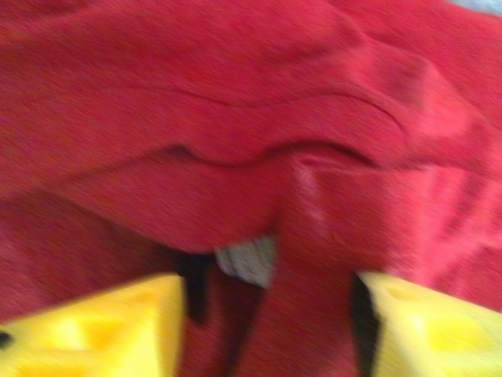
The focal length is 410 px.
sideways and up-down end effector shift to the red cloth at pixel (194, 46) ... left: 1 inch, up: 2 inches
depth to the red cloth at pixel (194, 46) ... 4 inches
